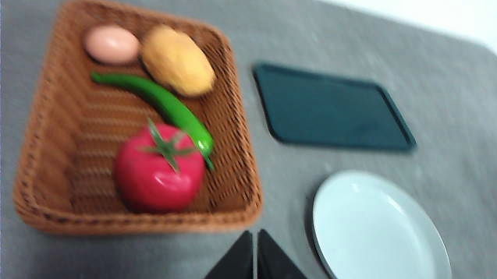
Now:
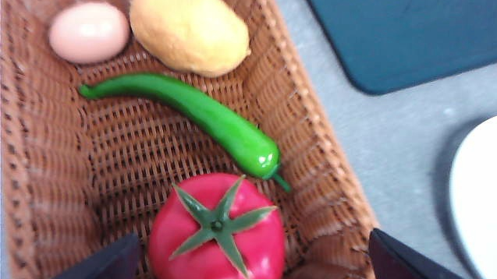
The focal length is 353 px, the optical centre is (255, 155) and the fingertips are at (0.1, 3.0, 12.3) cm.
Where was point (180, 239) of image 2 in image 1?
[142, 148]
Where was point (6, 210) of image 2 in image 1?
[33, 116]
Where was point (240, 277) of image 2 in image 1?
[173, 174]
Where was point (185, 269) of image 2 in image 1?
[140, 163]
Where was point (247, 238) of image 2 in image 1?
[182, 161]
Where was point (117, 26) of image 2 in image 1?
[131, 47]
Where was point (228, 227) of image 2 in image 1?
[173, 151]
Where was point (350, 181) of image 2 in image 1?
[253, 163]
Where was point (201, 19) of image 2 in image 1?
[188, 56]
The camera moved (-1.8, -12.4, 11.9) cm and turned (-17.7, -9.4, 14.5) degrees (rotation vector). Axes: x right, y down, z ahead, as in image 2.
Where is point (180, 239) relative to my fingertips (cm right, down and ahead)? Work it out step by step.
In image 1: (142, 148)
Lens distortion: small
With the camera's turn undone = (142, 148) rotated by (17.7, 9.4, -14.5) degrees = (188, 60)
Parallax in y = 60 - 239 = -179 px
Pixels from centre = 60 - 155 = -95 px
Depth = (focal length * move down - pixels from centre * move ahead) / parallax = (353 * (-12.4) - (-95) * 11.9) / (-179) = (-4377.2 - (-1130.5)) / (-179) = -3246.7 / (-179) = 18.1 cm
Right of the camera = (x - centre x) * depth / focal length = (180 - 255) * 18.1 / 353 = -3.8 cm
Down from the camera = (y - centre y) * depth / focal length = (239 - 155) * 18.1 / 353 = 4.3 cm
Offset = (right, down, depth) - fingertips = (-3.8, 4.3, 18.1) - (0.1, 3.0, 12.3) = (-3.9, 1.3, 5.8) cm
Is that point where the fingertips would close? no
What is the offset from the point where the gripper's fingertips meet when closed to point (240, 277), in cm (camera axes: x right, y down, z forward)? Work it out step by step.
In image 1: (173, 174)
Lens distortion: small
With the camera's turn undone = (173, 174) rotated by (17.7, 9.4, -14.5) degrees = (224, 78)
Parallax in y = 78 - 277 = -199 px
Pixels from centre = 78 - 155 = -77 px
Depth = (focal length * move down - pixels from centre * move ahead) / parallax = (353 * (-12.4) - (-77) * 11.9) / (-199) = (-4377.2 - (-916.3)) / (-199) = -3460.9 / (-199) = 17.4 cm
Right of the camera = (x - centre x) * depth / focal length = (240 - 255) * 17.4 / 353 = -0.7 cm
Down from the camera = (y - centre y) * depth / focal length = (277 - 155) * 17.4 / 353 = 6.0 cm
Offset = (right, down, depth) - fingertips = (-0.7, 6.0, 17.4) - (0.1, 3.0, 12.3) = (-0.8, 3.0, 5.1) cm
Is that point where the fingertips would close? no
